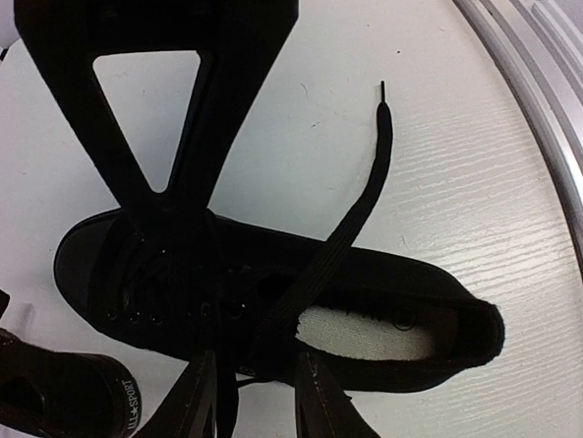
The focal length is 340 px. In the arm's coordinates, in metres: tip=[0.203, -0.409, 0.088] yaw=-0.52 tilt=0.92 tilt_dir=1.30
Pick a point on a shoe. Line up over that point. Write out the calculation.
Shoe: pixel (37, 391)
Spot straight below the gripper: (292, 358)
Gap right in the picture ≈ -0.131 m
Gap up in the picture ≈ -0.032 m
Picture right, in the arm's axes = (cos(yaw), sin(yaw)) = (cos(-0.52), sin(-0.52)) = (0.868, -0.497)
Picture up, in the arm's axes = (-sin(yaw), cos(yaw)) = (0.497, 0.868)
Move = gap right × picture right + gap up × picture up = -0.131 × (0.868, -0.497) + (-0.032) × (0.497, 0.868) = (-0.130, 0.037) m
Target = tip + move = (0.203, -0.409) + (-0.130, 0.037) = (0.073, -0.372) m
Length of the move = √((-0.130)² + 0.037²) = 0.135 m
Lined up to begin with (within 0.02 m)? 0.135 ≥ 0.02, so no
